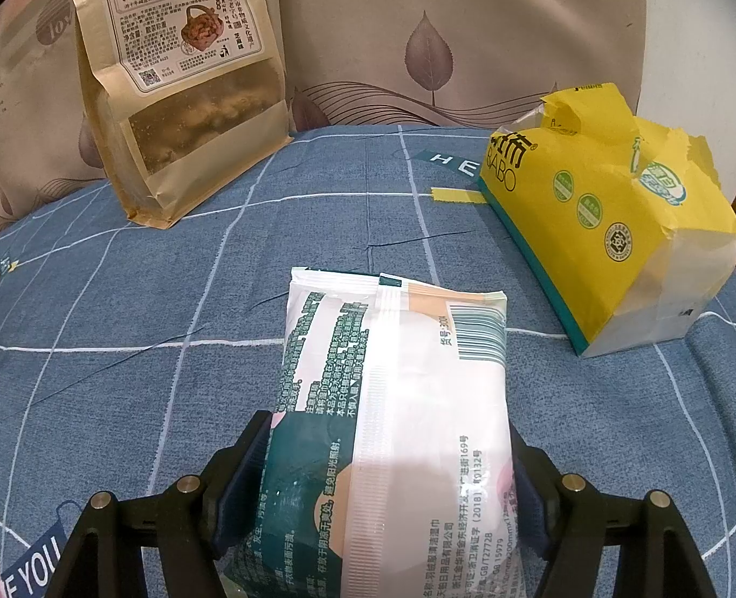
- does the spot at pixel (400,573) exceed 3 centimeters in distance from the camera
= Yes.
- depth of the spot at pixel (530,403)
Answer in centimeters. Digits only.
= 11.7
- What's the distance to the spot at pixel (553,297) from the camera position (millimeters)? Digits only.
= 150
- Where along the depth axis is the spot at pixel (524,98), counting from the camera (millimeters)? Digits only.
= 302
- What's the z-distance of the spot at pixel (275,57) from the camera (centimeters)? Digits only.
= 25.0
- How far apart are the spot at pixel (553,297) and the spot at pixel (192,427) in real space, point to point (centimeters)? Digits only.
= 17.8
